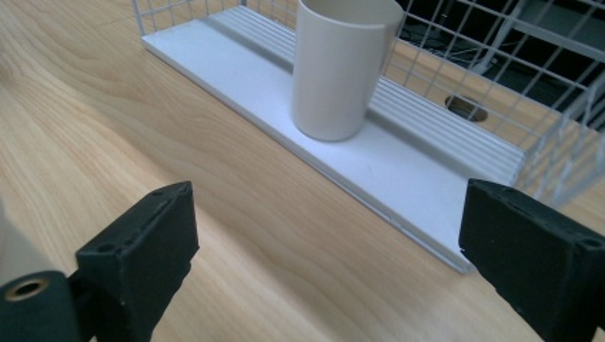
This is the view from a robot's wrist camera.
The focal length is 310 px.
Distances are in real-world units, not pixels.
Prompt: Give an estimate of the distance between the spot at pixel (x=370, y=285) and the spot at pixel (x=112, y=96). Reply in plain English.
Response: 29.0 cm

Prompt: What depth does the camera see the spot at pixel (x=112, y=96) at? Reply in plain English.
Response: 30.0 cm.

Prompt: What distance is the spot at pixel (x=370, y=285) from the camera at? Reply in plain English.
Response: That's 20.6 cm.

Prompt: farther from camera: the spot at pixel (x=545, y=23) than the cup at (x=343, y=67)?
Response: Yes

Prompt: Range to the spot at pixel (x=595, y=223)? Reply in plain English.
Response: 26.6 cm, roughly.

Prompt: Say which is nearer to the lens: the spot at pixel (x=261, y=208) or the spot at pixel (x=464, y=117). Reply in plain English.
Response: The spot at pixel (x=261, y=208) is nearer.

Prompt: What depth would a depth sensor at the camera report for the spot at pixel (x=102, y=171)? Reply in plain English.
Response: Roughly 24.1 cm.

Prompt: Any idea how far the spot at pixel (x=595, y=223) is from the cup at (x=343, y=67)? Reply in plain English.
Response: I get 25.9 cm.

